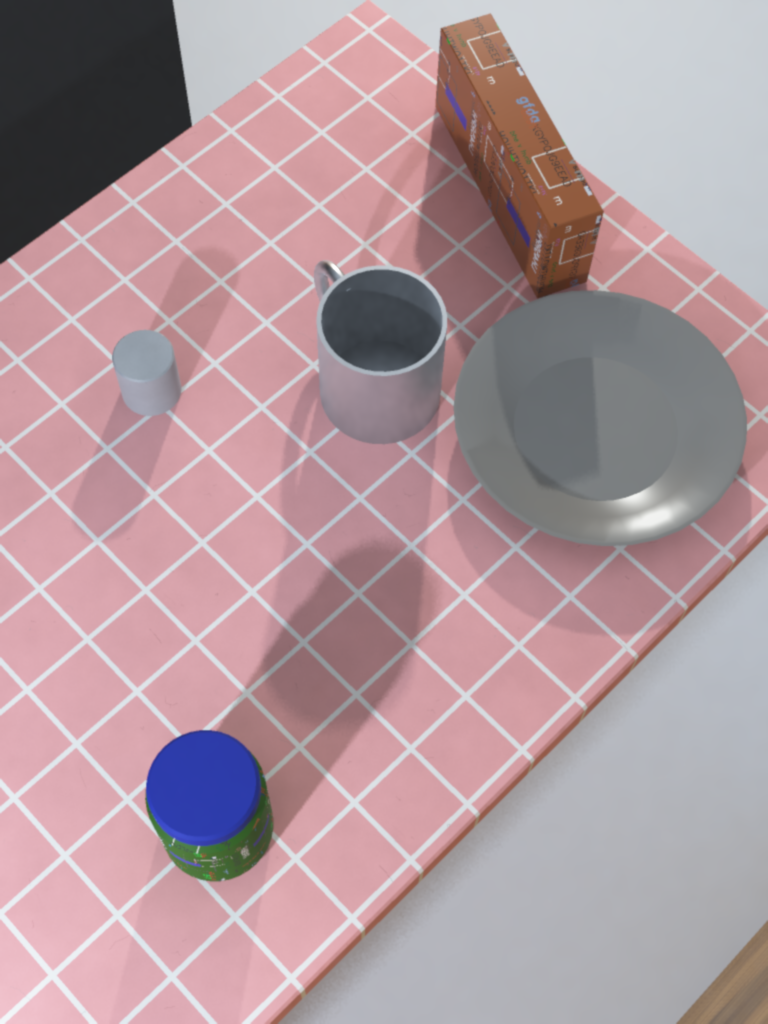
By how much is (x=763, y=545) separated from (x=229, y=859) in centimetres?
103.2

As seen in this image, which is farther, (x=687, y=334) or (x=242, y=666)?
(x=687, y=334)

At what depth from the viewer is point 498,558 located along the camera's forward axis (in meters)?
0.978

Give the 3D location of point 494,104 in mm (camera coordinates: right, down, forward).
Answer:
(78, -287, 1038)

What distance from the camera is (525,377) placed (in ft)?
3.388

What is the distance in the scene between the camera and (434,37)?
2.039 meters

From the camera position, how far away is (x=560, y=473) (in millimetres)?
1002

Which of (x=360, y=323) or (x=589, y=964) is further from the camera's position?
(x=589, y=964)

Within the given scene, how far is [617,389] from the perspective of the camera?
1032mm

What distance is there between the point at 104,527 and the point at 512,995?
76.2 centimetres

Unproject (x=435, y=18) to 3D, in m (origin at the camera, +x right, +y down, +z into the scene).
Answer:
(0.072, -0.687, 2.054)

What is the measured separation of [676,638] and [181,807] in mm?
960

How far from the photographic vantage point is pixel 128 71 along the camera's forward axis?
4.947 feet

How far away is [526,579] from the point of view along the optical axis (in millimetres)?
972

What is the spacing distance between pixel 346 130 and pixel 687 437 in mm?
360

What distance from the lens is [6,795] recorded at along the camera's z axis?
0.905 metres
